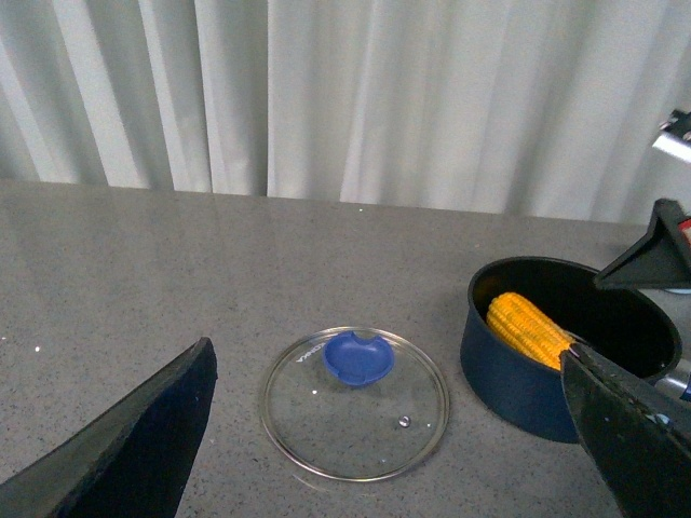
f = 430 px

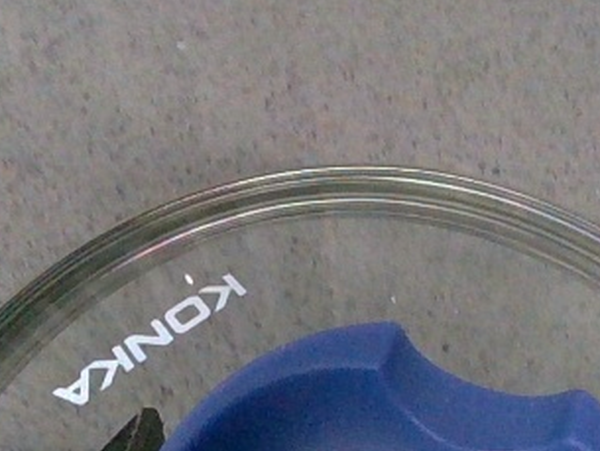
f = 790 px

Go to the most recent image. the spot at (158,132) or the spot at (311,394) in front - The spot at (311,394)
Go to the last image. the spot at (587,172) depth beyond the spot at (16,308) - 152 mm
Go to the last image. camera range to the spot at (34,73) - 331 mm
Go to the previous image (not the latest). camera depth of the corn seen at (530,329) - 390 mm
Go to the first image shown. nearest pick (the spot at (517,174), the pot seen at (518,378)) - The pot seen at (518,378)
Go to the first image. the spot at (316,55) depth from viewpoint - 621 mm
